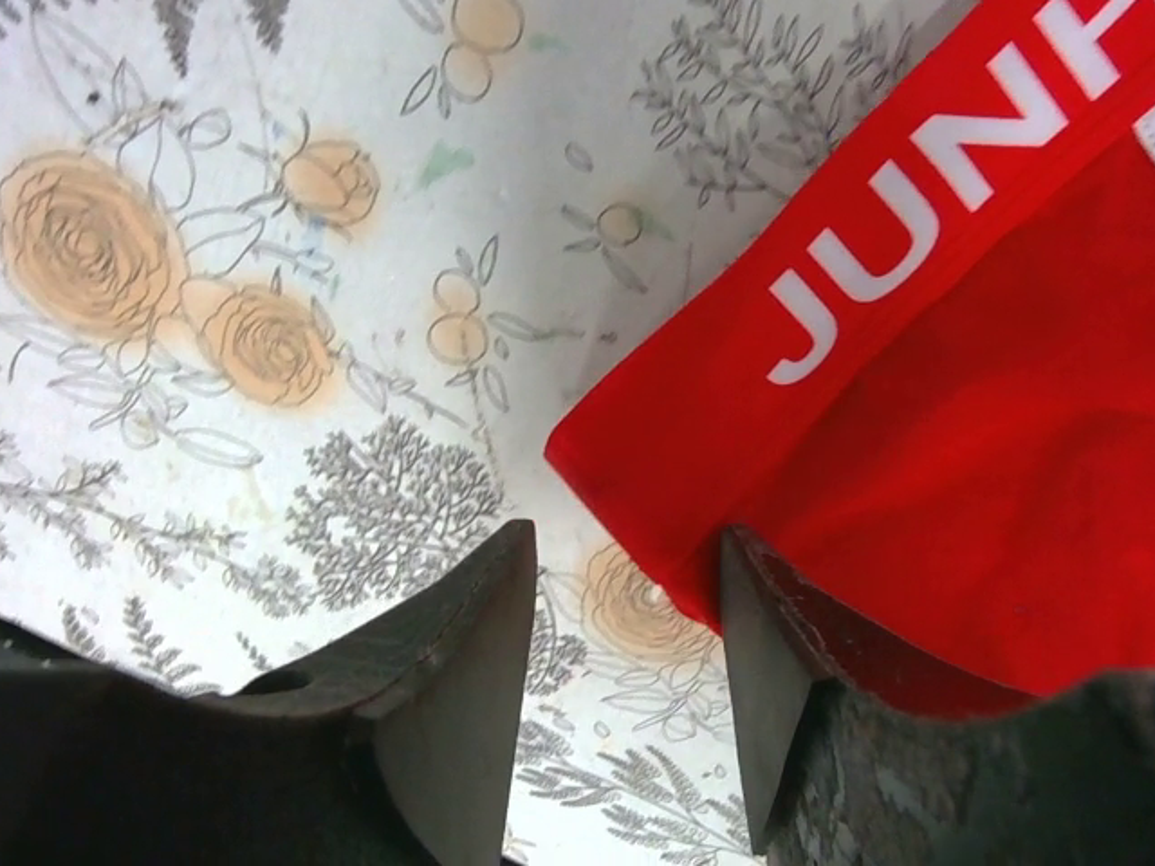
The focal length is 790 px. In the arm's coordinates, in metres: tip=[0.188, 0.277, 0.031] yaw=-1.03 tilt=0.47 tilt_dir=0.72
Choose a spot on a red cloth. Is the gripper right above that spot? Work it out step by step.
Red cloth: at (1076, 433)
Spot straight below the gripper: (629, 510)
Error right in the picture ~ 0.086 m
Error up in the picture ~ 0.016 m
Picture right, in the arm's axes = (cos(yaw), sin(yaw)) = (cos(-1.03), sin(-1.03)) = (0.515, -0.857)
Picture up, in the arm's axes = (-sin(yaw), cos(yaw)) = (0.857, 0.515)
Move = error right * picture right + error up * picture up = 0.086 * (0.515, -0.857) + 0.016 * (0.857, 0.515) = (0.058, -0.065) m
New position = tip + move = (0.188, 0.277) + (0.058, -0.065) = (0.246, 0.212) m
Distance to move = sqrt(0.058**2 + (-0.065)**2) = 0.087 m
Lined up (within 0.02 m)? 0.087 >= 0.02, so no
